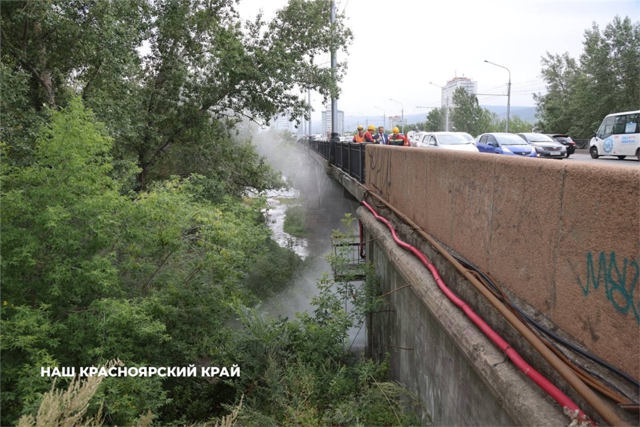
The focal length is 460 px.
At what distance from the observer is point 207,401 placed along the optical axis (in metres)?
9.11

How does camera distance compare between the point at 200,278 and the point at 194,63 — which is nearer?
the point at 200,278

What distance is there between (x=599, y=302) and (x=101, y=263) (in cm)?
655

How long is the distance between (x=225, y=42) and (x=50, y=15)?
655cm

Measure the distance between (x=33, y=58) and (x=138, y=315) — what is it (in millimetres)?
8234

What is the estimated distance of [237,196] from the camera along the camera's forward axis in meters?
19.7

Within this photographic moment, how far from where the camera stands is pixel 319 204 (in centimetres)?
3778

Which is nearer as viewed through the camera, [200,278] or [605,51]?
[200,278]

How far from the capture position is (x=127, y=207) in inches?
323

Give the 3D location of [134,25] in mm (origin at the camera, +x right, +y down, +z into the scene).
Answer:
(-5383, -5460, 13477)

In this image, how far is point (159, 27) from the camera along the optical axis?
15.7 metres

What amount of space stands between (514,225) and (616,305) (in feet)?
4.09

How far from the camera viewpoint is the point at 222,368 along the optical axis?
336 inches

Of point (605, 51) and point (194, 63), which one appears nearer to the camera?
point (194, 63)

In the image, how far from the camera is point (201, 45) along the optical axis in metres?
17.6

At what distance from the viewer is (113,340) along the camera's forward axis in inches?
267

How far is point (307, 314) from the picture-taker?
945 cm

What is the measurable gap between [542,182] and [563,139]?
3313 cm

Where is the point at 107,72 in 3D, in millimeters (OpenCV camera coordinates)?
(-5786, -3826, 12633)

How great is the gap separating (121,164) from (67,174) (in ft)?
20.2

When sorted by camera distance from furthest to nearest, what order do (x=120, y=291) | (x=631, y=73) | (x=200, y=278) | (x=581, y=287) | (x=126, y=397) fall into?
1. (x=631, y=73)
2. (x=200, y=278)
3. (x=120, y=291)
4. (x=126, y=397)
5. (x=581, y=287)

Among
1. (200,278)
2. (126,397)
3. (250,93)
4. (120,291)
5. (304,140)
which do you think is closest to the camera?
(126,397)

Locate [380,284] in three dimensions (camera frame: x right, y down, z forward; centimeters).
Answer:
(122, 143, 934)
